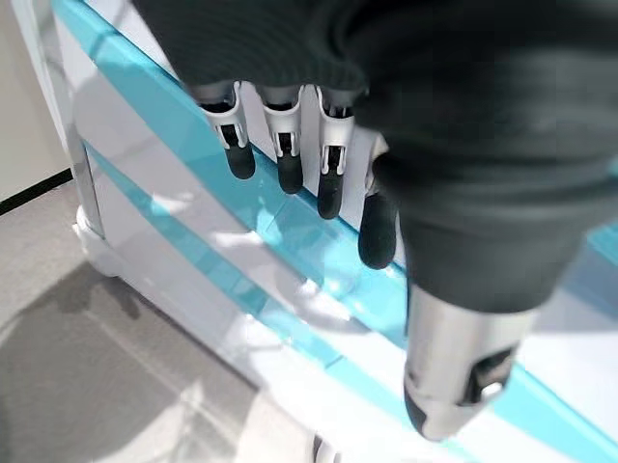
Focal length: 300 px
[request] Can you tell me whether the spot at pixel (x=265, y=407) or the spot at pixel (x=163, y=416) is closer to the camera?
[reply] the spot at pixel (x=163, y=416)
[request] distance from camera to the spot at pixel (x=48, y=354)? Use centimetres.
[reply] 46.8 cm
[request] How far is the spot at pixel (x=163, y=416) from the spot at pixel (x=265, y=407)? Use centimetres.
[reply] 17.7 cm
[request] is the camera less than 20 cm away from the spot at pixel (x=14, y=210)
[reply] no
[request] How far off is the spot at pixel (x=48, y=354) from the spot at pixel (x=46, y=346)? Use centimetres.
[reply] 1.3 cm
